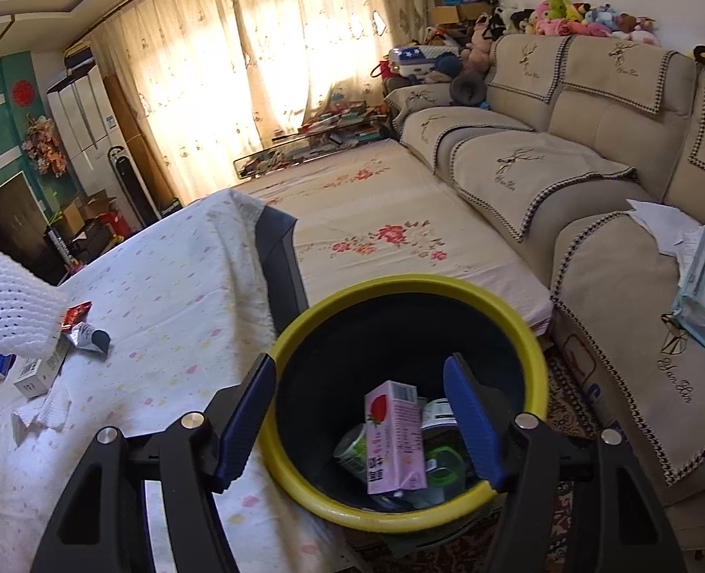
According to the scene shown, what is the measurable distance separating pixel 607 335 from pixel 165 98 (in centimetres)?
323.2

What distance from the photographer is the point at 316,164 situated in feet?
7.196

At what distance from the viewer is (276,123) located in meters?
2.470

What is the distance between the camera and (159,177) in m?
2.379

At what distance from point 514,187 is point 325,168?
1.476 metres

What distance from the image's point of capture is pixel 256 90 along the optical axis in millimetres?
2237

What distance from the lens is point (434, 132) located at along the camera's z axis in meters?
1.390

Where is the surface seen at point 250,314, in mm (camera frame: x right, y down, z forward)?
(-113, 31, 335)

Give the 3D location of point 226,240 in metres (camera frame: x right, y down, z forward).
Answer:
(-0.165, -0.060, 0.382)

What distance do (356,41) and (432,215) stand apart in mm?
1959

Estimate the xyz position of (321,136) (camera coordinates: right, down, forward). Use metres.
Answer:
(-0.251, -1.192, 2.286)

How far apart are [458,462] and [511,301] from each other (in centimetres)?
67.0

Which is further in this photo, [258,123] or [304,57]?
[258,123]

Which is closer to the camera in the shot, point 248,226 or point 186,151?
point 248,226

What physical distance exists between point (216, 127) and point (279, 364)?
2787mm

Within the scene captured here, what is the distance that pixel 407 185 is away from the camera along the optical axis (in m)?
1.558

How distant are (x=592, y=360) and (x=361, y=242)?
0.941 meters

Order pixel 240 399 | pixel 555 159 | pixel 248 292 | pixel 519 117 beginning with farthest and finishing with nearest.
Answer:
pixel 519 117 → pixel 555 159 → pixel 248 292 → pixel 240 399

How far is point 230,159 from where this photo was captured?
2533 millimetres

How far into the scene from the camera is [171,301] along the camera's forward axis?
29.8 cm

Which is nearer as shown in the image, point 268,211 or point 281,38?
point 268,211

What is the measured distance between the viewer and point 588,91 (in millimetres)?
860

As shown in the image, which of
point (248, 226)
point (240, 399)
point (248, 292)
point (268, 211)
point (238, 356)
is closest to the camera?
point (240, 399)
